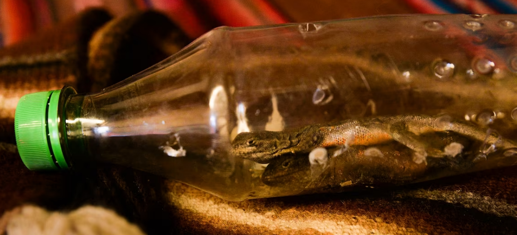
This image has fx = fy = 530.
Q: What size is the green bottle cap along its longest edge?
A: 0.030 meters
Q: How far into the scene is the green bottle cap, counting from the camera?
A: 0.204 meters
